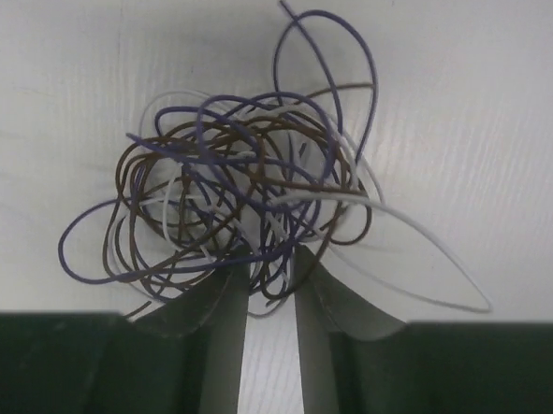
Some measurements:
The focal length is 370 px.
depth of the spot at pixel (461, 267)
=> 18.3 centimetres.
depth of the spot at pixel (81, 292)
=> 19.5 centimetres.
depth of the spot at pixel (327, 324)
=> 7.3 centimetres.
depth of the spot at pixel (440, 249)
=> 18.3 centimetres.
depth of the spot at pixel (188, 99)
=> 17.1 centimetres.
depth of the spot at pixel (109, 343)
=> 3.4 centimetres.
